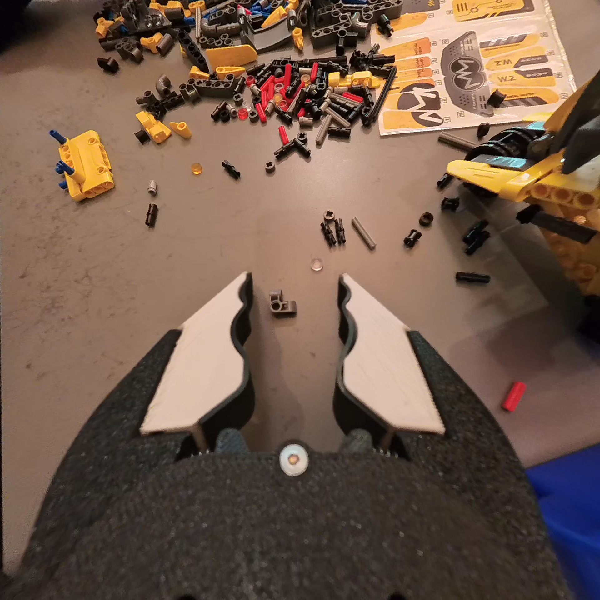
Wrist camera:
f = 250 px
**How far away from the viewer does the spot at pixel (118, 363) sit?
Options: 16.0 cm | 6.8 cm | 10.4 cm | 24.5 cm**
16.0 cm

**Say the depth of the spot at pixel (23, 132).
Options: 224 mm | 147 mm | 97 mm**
224 mm

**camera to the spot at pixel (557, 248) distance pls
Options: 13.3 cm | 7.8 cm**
13.3 cm

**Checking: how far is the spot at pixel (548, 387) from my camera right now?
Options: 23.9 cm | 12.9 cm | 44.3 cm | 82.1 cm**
12.9 cm

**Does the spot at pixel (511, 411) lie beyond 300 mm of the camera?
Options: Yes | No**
No

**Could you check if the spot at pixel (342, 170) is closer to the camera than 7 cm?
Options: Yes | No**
No

